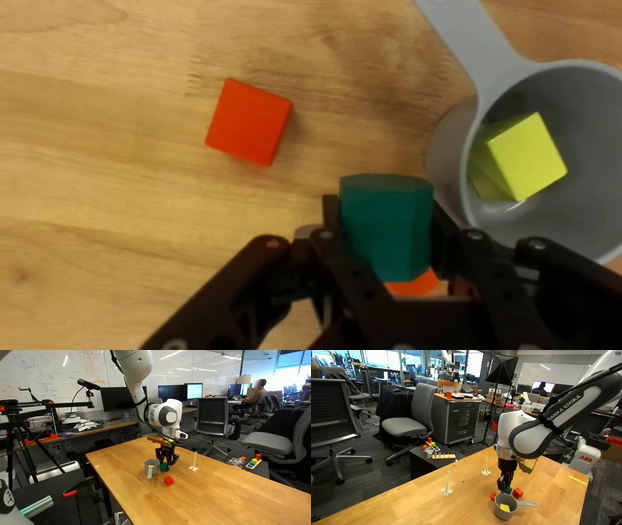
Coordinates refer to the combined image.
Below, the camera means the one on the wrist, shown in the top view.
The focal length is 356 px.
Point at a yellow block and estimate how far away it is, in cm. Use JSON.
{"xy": [527, 155], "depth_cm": 16.7}
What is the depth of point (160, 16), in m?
0.18
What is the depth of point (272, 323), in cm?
11.5
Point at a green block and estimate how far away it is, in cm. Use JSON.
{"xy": [386, 235], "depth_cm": 13.5}
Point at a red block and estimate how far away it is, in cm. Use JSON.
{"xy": [249, 123], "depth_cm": 16.3}
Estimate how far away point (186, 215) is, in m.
0.20
